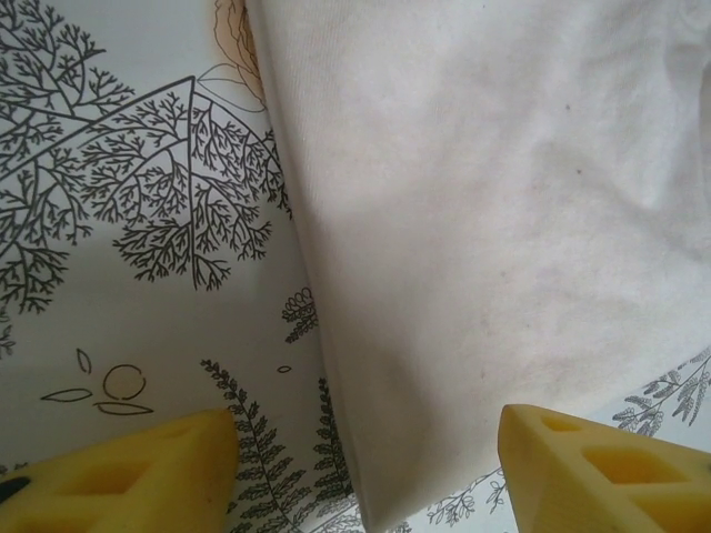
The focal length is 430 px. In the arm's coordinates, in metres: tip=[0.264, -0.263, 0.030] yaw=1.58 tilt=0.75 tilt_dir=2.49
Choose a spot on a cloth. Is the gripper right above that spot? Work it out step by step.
Cloth: pixel (497, 185)
Where the gripper would land: (339, 413)
Offset right in the picture ≈ 0.056 m
Offset up in the picture ≈ 0.064 m
Picture right, in the arm's axes = (cos(yaw), sin(yaw)) = (cos(1.58), sin(1.58)) = (-0.009, 1.000)
Picture up, in the arm's axes = (-sin(yaw), cos(yaw)) = (-1.000, -0.009)
Move = offset right × picture right + offset up × picture up = 0.056 × (-0.009, 1.000) + 0.064 × (-1.000, -0.009) = (-0.065, 0.055) m
Goal = tip + move = (0.264, -0.263) + (-0.065, 0.055) = (0.199, -0.208) m
Distance to move = √((-0.065)² + 0.055²) = 0.085 m
Lined up (within 0.02 m)? 0.085 ≥ 0.02, so no
